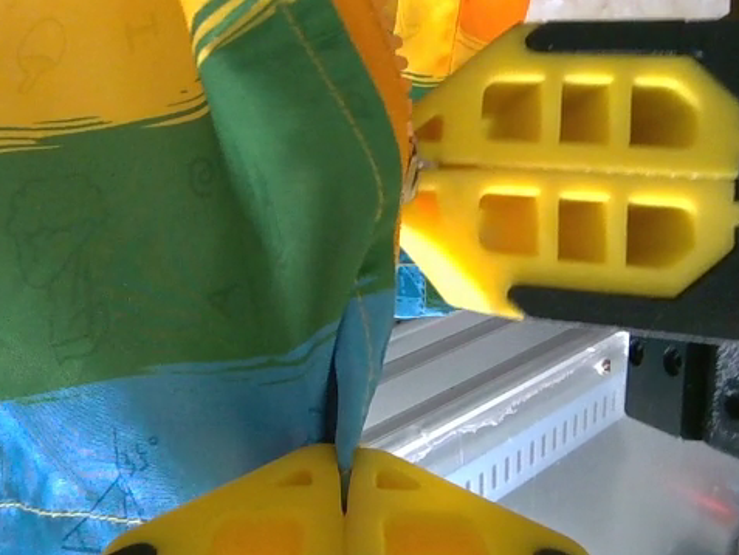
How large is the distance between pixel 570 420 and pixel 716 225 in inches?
13.01

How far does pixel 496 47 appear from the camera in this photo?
10.4cm

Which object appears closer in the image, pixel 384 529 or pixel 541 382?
pixel 384 529

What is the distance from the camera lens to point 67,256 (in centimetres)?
10.7

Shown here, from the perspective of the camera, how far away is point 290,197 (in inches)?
3.47

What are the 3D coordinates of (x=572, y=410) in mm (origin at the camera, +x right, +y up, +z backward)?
(130, -85, -399)

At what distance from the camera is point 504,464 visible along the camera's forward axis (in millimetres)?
367

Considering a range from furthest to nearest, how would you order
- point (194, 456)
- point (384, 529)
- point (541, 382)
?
point (541, 382) > point (194, 456) > point (384, 529)

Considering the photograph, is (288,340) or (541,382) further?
(541,382)

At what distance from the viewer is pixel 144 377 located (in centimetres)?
10.0

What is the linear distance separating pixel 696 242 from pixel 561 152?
0.025 m

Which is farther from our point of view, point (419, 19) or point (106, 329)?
point (419, 19)

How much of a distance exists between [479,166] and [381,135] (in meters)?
0.024

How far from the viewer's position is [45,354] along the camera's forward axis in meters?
0.107

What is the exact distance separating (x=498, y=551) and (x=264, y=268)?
50 mm

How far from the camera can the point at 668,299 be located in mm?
99

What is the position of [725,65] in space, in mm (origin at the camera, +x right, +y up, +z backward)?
(57, 34, -98)

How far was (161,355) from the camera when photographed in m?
0.099

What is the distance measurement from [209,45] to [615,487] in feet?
1.540

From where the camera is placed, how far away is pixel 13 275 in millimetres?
110

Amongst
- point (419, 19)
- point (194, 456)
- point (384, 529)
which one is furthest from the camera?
point (419, 19)

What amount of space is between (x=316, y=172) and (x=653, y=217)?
2.25 inches

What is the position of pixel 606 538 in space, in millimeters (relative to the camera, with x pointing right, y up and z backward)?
(180, -198, -475)
